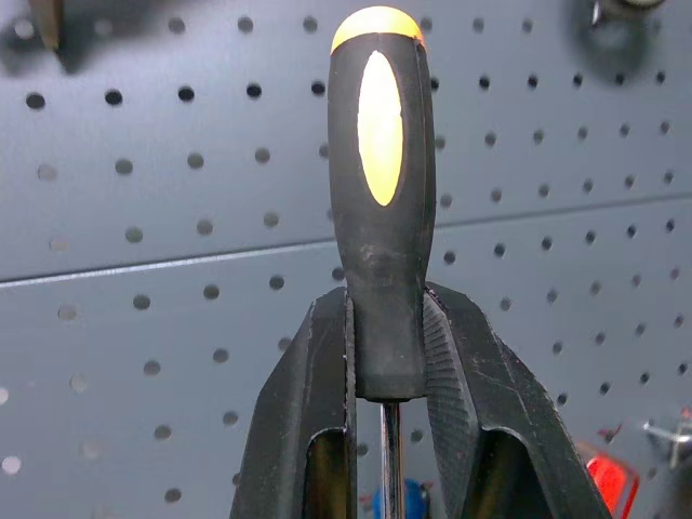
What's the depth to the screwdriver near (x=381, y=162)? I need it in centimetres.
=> 8.8 centimetres
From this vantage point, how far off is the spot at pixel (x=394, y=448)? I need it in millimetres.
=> 94 millimetres
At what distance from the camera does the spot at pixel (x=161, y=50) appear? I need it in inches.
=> 6.4 inches
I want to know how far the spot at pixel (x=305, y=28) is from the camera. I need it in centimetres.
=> 17.4 centimetres
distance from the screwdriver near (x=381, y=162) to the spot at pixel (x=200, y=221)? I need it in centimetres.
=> 10.2 centimetres
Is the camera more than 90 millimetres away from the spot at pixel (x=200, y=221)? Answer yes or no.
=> yes
